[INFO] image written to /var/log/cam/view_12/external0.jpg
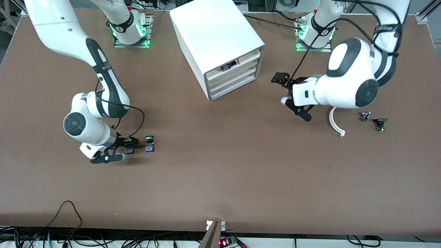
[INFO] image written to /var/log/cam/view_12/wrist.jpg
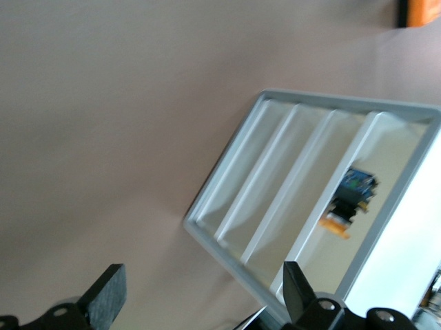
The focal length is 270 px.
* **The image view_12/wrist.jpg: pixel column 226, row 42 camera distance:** 41.6 centimeters
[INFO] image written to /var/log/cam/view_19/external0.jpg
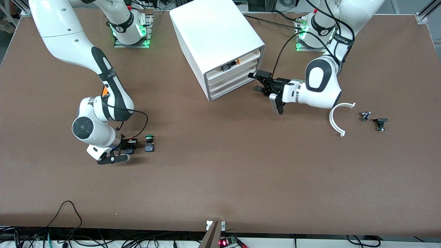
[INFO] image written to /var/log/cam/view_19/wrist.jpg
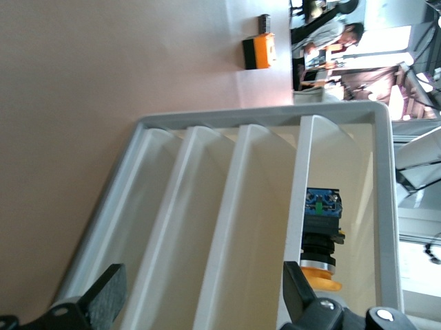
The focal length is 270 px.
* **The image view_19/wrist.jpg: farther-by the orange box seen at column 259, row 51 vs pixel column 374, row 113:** 44.8 centimeters
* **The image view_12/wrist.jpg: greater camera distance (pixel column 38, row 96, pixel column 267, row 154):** pixel column 267, row 154
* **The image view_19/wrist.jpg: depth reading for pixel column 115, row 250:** 28.8 centimeters
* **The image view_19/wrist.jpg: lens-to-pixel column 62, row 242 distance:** 26.4 centimeters
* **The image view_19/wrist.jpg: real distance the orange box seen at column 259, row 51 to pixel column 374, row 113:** 51.6 centimeters
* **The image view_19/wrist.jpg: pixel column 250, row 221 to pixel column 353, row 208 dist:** 9.7 centimeters
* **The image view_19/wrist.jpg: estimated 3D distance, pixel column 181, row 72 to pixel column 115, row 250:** 29.5 centimeters
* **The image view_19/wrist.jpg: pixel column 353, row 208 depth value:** 25.0 centimeters
